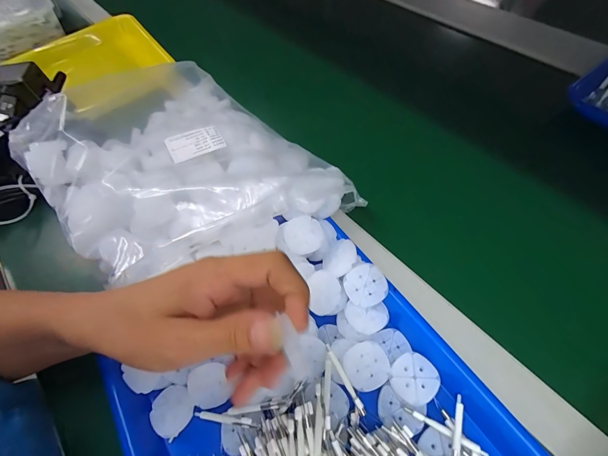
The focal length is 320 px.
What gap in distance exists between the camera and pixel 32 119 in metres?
0.380

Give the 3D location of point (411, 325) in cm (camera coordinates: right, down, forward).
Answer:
(9.7, 8.8, 28.7)

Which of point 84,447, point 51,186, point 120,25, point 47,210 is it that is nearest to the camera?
point 84,447

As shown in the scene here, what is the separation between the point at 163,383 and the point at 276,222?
0.564 ft

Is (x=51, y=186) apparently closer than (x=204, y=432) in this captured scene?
No

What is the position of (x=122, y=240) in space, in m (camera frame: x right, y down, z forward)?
(-0.181, 0.012, 0.318)

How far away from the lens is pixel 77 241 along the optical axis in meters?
0.330

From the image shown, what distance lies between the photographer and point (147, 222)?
12.38 inches

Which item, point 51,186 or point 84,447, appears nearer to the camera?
point 84,447

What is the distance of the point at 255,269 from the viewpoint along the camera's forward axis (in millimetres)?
176

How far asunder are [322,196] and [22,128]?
0.381 meters

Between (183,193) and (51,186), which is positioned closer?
(183,193)

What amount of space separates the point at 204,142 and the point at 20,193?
25.9 centimetres

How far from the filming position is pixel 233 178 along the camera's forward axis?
0.313m

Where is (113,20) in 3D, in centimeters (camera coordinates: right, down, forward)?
(-36.8, -40.3, 61.8)

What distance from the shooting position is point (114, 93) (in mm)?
445

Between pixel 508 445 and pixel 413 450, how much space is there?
75 millimetres

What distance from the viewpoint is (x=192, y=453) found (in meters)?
0.253

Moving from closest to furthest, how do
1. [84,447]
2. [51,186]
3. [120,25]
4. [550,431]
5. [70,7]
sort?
[550,431], [84,447], [51,186], [120,25], [70,7]

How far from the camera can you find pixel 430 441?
238mm

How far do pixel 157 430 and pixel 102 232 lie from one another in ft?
0.633

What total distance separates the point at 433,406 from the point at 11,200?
20.89 inches

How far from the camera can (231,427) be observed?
0.258 meters
